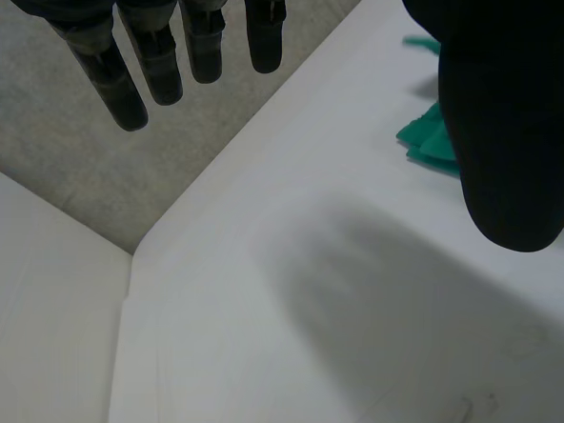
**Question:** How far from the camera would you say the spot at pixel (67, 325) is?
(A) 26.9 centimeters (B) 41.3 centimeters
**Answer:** (B) 41.3 centimeters

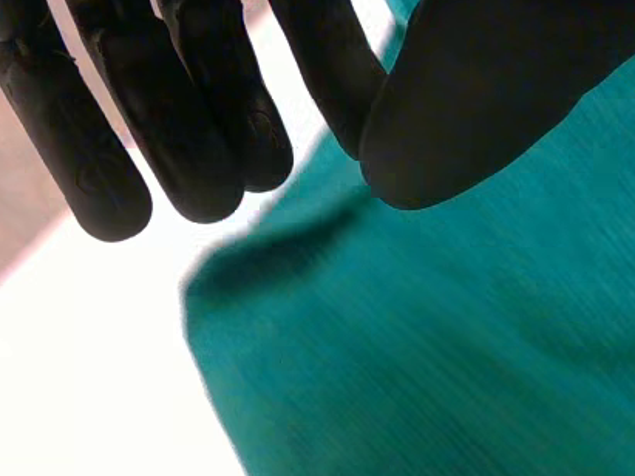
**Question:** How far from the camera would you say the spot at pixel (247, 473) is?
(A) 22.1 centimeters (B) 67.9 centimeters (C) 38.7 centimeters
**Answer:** (A) 22.1 centimeters

